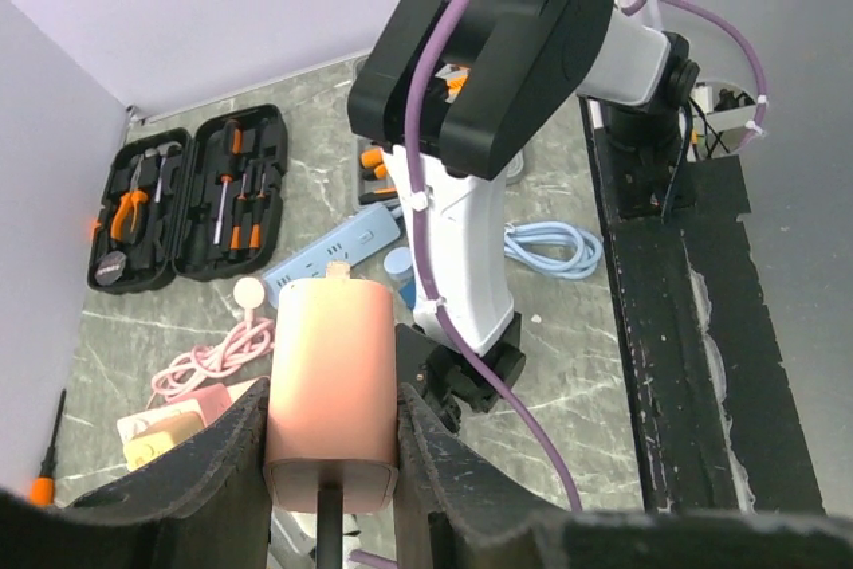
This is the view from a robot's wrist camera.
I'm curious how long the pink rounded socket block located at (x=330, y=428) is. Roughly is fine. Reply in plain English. Taking its longest dimension, the pink rounded socket block located at (x=330, y=428) measures about 4 centimetres.
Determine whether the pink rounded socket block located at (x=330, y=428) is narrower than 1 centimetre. Nope.
